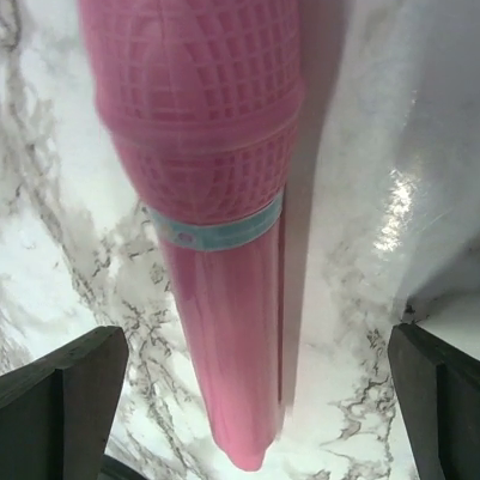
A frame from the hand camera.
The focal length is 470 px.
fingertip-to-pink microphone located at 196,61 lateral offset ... 8 millimeters to the left
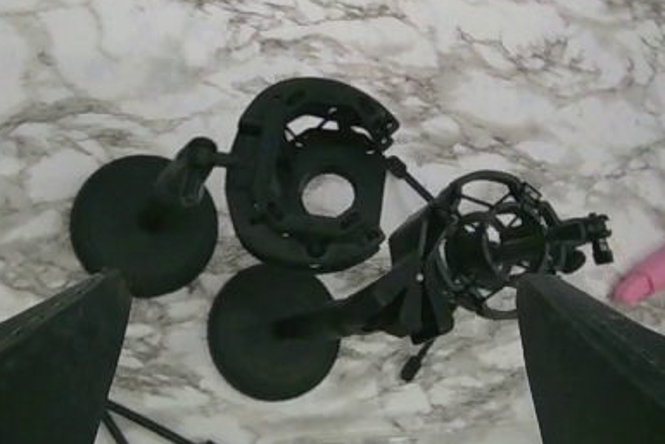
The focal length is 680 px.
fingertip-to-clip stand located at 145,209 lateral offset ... 148 millimeters to the left
